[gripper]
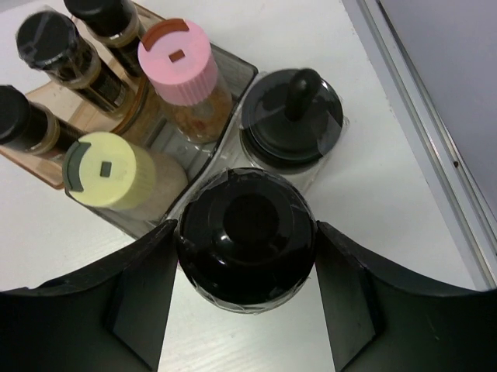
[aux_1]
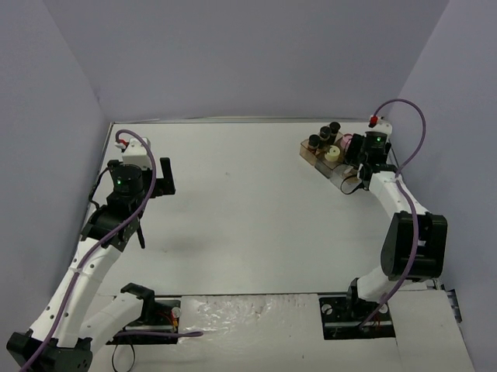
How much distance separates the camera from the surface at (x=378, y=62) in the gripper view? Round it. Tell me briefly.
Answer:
Looks like 0.31 m.
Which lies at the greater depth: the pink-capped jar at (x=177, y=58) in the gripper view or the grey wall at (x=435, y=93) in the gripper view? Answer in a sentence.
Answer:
The grey wall sits farther back.
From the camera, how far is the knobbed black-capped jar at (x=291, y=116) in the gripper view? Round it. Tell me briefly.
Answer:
Close to 0.17 m.
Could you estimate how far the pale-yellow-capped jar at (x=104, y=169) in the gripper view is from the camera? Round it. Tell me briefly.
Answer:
0.18 m from the camera.
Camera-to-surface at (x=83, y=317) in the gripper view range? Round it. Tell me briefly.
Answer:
0.06 m or so.
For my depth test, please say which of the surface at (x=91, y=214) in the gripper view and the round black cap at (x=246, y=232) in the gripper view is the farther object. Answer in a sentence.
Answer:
The surface at (x=91, y=214) in the gripper view is further.
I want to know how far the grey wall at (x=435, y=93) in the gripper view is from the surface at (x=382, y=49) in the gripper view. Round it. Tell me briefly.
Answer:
About 0.07 m.
